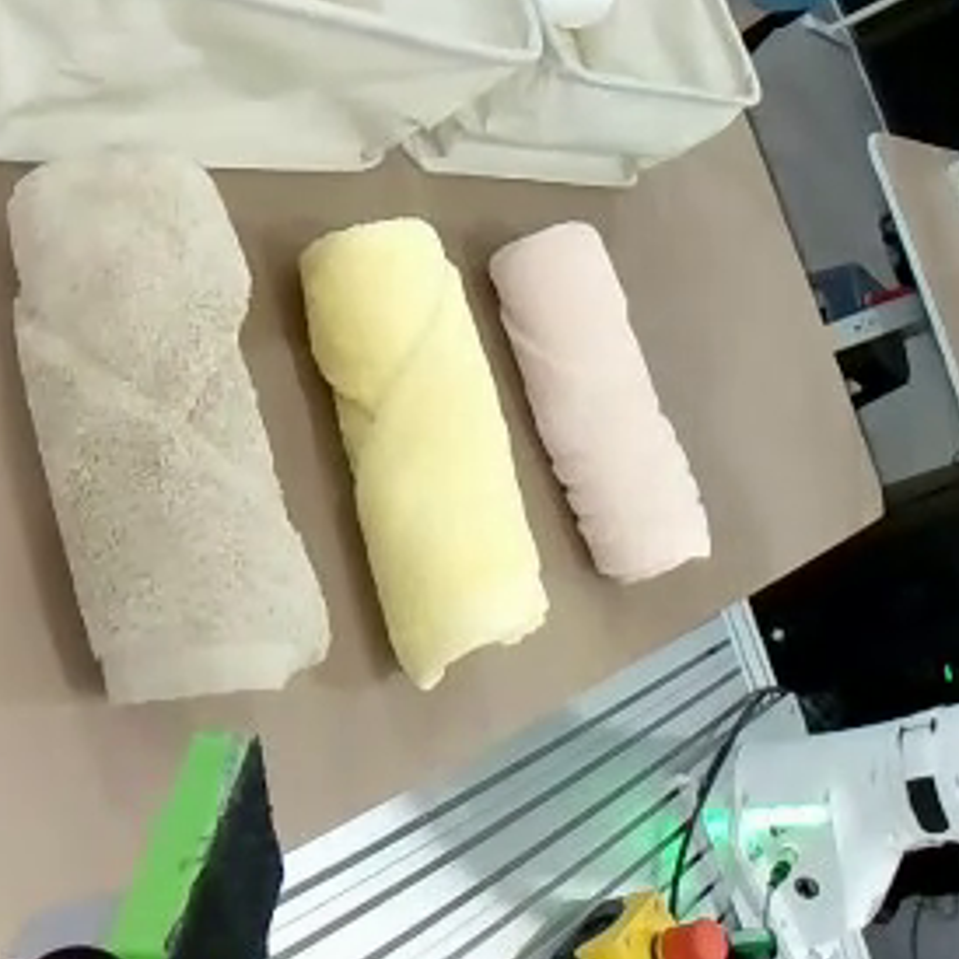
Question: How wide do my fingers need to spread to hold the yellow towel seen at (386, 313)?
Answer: 75 millimetres

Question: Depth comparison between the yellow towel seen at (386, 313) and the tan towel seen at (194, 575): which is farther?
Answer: the yellow towel

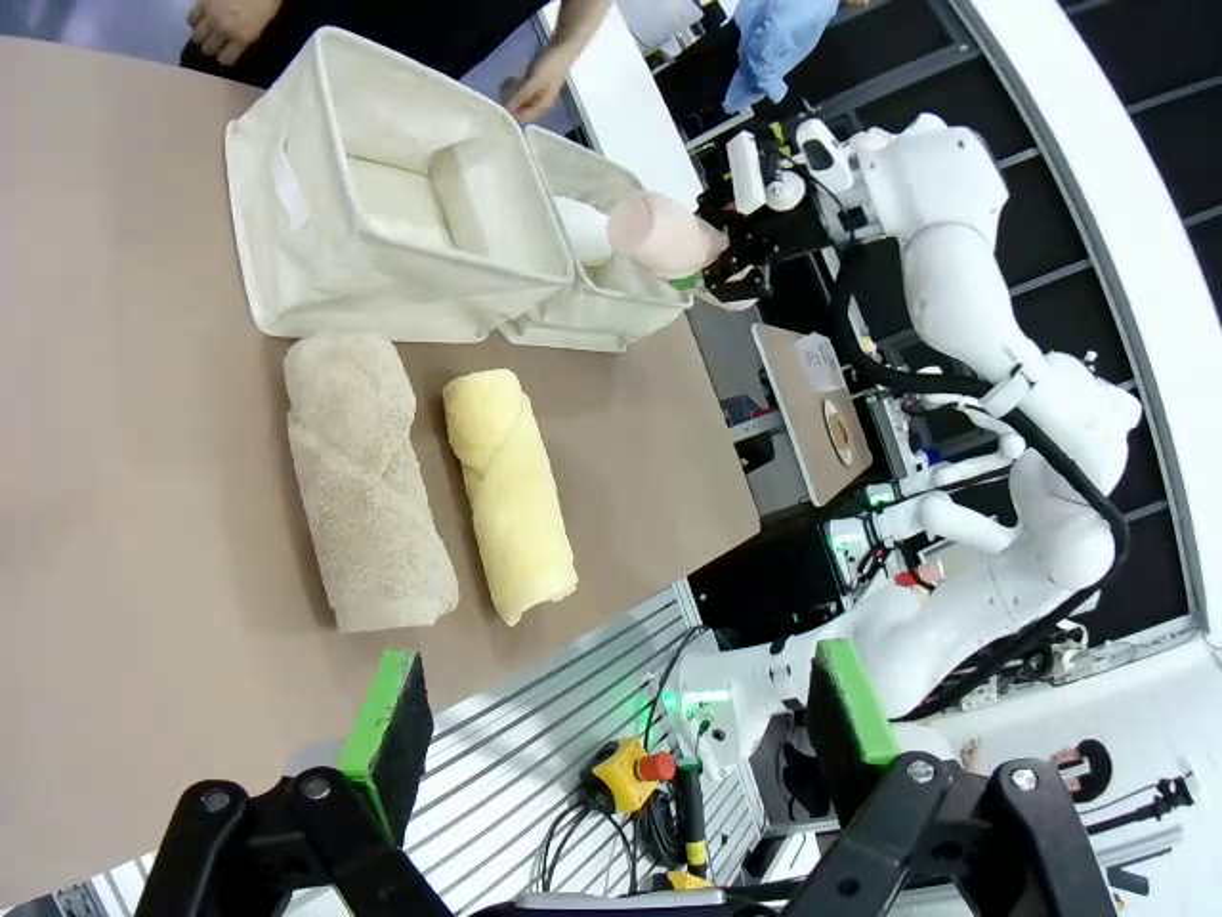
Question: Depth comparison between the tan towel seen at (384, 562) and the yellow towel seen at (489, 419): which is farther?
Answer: the yellow towel

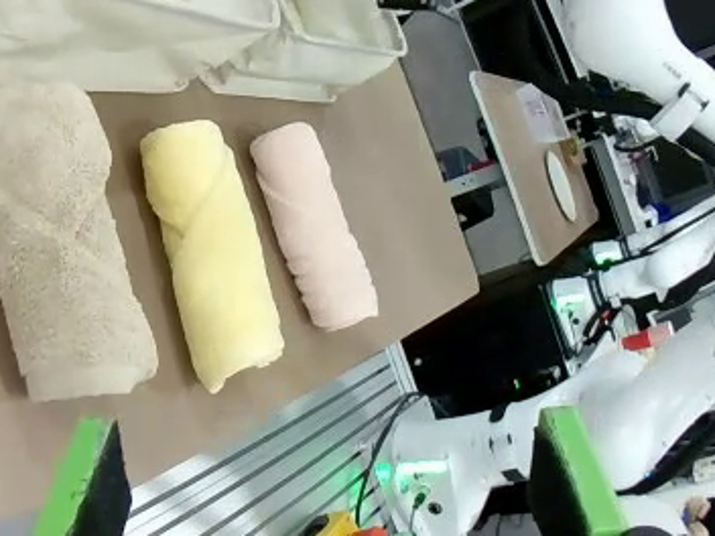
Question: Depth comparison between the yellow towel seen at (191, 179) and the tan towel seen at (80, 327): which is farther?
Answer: the yellow towel

